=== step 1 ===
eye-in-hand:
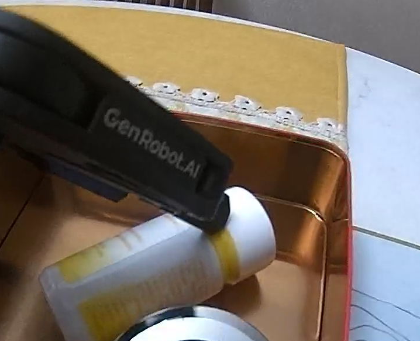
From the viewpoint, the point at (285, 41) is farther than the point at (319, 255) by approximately 0.221 m.
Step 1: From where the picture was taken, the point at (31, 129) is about 0.081 m away.
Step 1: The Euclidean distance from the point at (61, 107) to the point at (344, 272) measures 0.136 m.
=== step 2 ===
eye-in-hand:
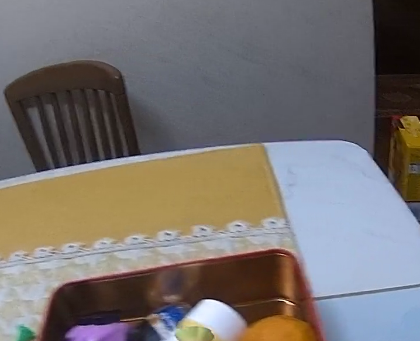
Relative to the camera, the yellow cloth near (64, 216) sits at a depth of 0.504 m.
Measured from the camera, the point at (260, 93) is 1.276 m away.
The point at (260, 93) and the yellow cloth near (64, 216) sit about 0.883 m from each other.
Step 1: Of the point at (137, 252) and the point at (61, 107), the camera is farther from the point at (137, 252).
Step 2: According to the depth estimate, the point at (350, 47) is 1.208 m from the camera.
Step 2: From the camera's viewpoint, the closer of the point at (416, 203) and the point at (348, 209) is the point at (348, 209).
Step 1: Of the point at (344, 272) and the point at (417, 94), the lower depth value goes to the point at (344, 272).
